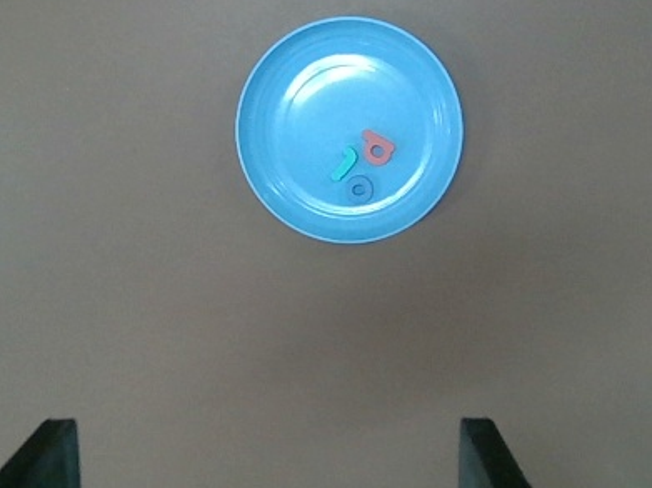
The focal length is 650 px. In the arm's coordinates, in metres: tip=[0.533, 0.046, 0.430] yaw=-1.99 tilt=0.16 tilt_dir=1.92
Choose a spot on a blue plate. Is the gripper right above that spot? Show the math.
Blue plate: pixel (349, 115)
Going straight down, the gripper lands at: (354, 163)
Offset right in the image: about -0.005 m
Offset up in the image: about 0.043 m
Image right, in the arm's axes = (cos(yaw), sin(yaw)) = (cos(-1.99), sin(-1.99)) = (-0.407, -0.913)
Image up, in the arm's axes = (-sin(yaw), cos(yaw)) = (0.913, -0.407)
Move = offset right * image right + offset up * image up = -0.005 * (-0.407, -0.913) + 0.043 * (0.913, -0.407) = (0.041, -0.013) m
New position = tip + move = (0.533, 0.046) + (0.041, -0.013) = (0.574, 0.033) m
Distance to move = sqrt(0.041^2 + (-0.013)^2) = 0.043 m
Lined up (within 0.02 m)? 0.043 >= 0.02, so no
